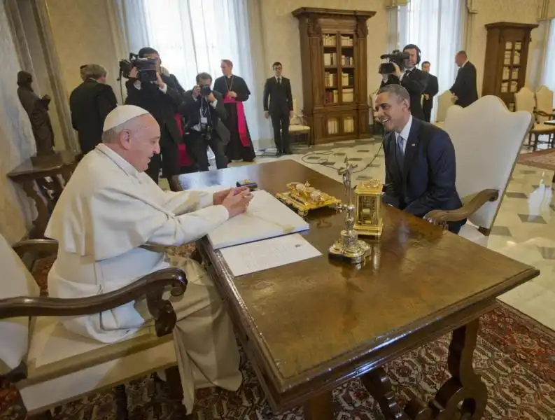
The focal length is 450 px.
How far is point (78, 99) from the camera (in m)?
3.964
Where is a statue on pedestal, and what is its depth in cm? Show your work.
Pixel: (36, 114)
Edge pixels: (22, 71), (50, 155)
Size in the image = √((50 - 22)² + (155 - 71)²) = 89 px
Physical size ≈ 68.0 cm
Distance = focal length × physical size / size in the image = 450 × 68.0 / 89 = 343.8 cm
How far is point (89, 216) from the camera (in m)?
1.542
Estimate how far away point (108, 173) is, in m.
1.572
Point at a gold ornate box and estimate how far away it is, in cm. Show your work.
Pixel: (306, 198)
Edge pixels: (276, 194), (340, 203)
Size in the image = √((340 - 276)² + (203 - 194)²) = 65 px
Physical size ≈ 29.0 cm
Distance = focal length × physical size / size in the image = 450 × 29.0 / 65 = 200.8 cm
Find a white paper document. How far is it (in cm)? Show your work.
Pixel: (268, 254)
Edge pixels: (225, 261), (315, 248)
Size in the image = √((315 - 225)² + (261 - 248)²) = 91 px
Physical size ≈ 31.9 cm
Distance = focal length × physical size / size in the image = 450 × 31.9 / 91 = 157.7 cm
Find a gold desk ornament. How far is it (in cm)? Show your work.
Pixel: (349, 233)
Edge pixels: (346, 157), (350, 262)
Size in the image = √((350 - 346)² + (262 - 157)²) = 105 px
Physical size ≈ 35.8 cm
Distance = focal length × physical size / size in the image = 450 × 35.8 / 105 = 153.4 cm
